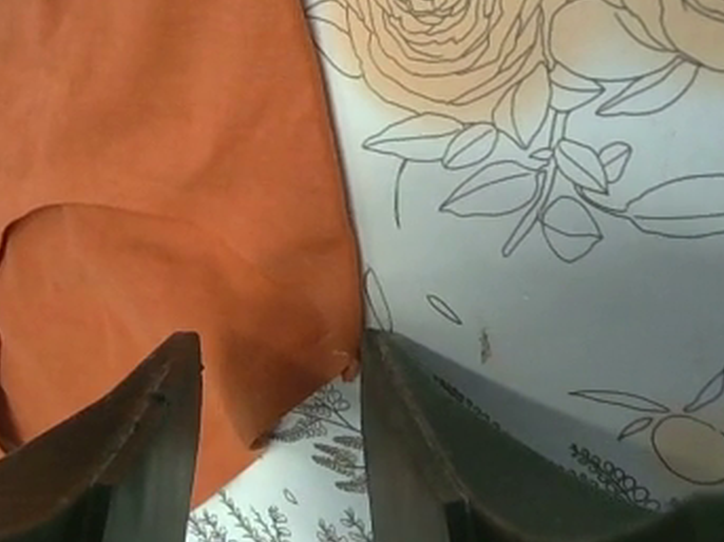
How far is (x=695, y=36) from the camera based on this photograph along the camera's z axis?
0.344 feet

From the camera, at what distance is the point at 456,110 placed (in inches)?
5.03

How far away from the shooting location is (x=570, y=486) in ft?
0.271

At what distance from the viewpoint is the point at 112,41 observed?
162mm

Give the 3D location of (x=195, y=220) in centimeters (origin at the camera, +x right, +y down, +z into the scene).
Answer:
(-3.4, -1.0, 16.7)

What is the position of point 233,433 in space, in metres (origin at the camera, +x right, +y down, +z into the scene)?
(-0.029, 0.036, 0.184)

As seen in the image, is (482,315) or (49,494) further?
(482,315)

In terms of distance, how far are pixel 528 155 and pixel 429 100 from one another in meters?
0.018

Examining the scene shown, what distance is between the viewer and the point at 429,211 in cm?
13.7

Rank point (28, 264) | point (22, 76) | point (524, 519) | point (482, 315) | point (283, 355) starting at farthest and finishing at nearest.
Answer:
point (28, 264), point (22, 76), point (283, 355), point (482, 315), point (524, 519)

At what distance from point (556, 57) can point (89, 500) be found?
83mm

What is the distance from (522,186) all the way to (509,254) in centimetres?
1.1

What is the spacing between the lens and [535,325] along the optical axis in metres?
0.132

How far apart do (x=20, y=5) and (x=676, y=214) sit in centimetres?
14.4

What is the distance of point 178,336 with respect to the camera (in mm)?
135

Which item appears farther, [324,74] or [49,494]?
[324,74]

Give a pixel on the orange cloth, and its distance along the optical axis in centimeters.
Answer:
(34,87), 18.5 centimeters

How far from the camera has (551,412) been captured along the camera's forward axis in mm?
136
